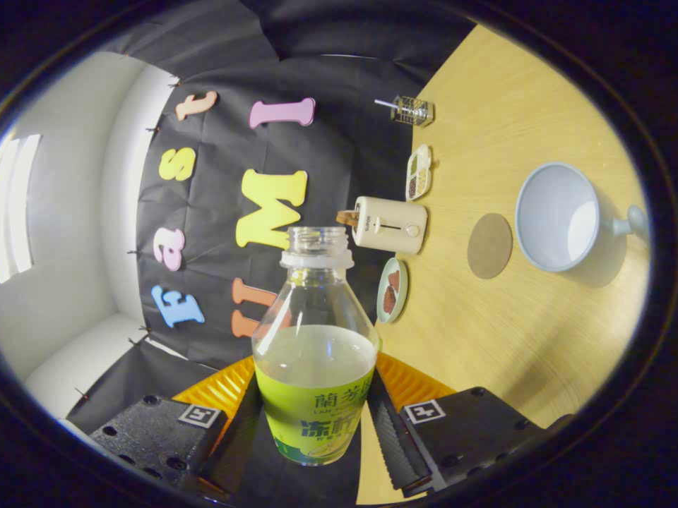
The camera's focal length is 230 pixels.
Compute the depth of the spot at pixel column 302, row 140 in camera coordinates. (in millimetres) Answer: It's 761 millimeters away.
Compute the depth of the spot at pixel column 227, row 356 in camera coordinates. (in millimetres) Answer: It's 981 millimeters away.
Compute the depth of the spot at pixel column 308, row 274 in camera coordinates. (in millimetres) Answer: It's 98 millimeters away.
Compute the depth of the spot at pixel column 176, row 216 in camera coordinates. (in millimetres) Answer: It's 895 millimeters away.
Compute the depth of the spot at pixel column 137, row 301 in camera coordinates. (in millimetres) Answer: It's 1045 millimeters away.
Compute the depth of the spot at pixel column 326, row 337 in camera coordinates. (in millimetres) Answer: It's 88 millimeters away.
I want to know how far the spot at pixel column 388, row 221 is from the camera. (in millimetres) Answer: Estimated at 515 millimeters.
